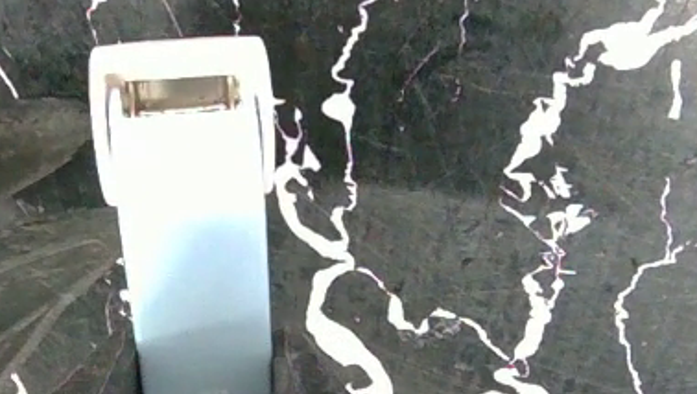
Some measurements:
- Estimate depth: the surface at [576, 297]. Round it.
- 0.18m
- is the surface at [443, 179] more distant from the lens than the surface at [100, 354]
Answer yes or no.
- yes
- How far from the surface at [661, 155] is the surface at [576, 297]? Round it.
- 0.04m
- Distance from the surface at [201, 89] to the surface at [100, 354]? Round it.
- 0.05m
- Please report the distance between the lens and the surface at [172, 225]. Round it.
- 0.12m
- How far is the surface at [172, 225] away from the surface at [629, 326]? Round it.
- 0.11m
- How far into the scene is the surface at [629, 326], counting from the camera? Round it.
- 0.19m
